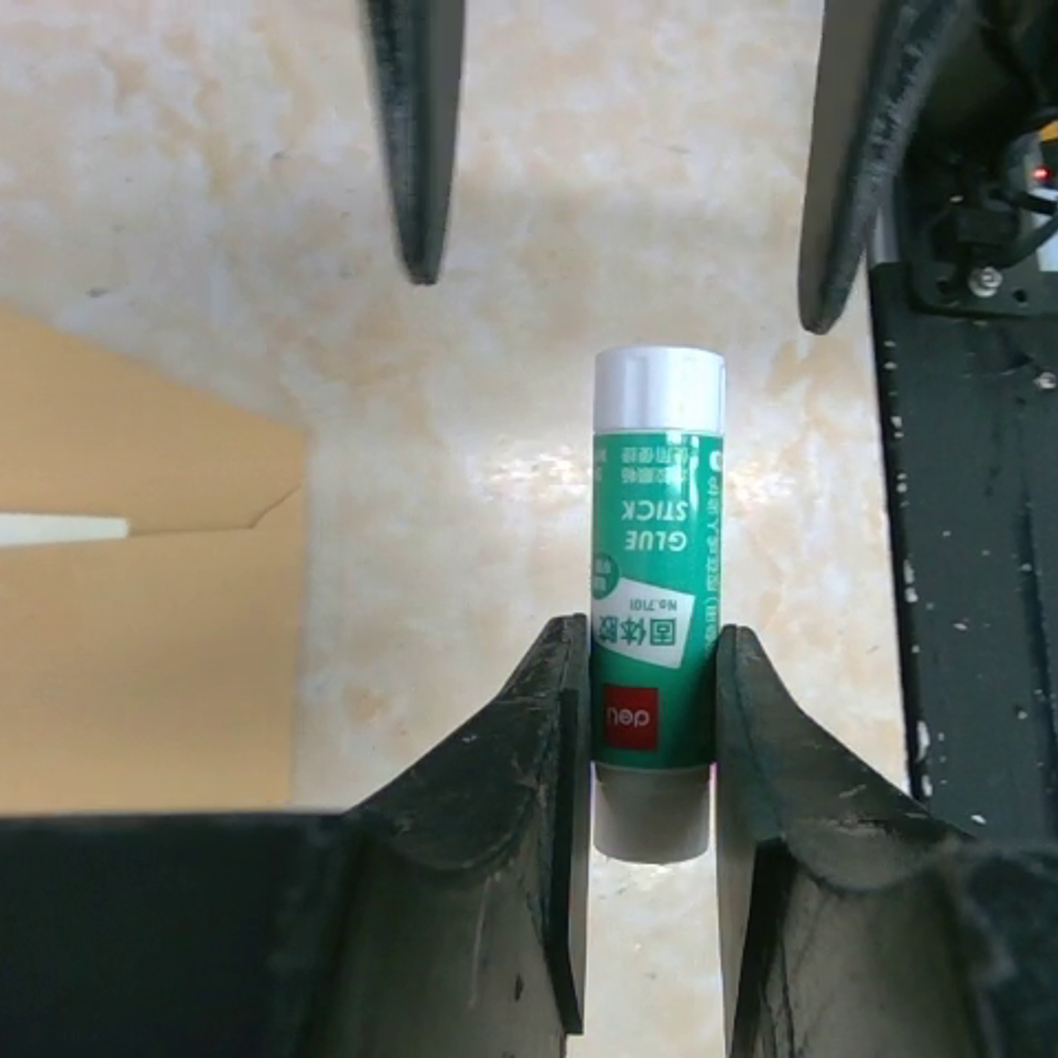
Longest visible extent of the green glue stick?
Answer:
approximately 2.9in
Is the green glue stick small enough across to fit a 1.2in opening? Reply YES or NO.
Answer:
YES
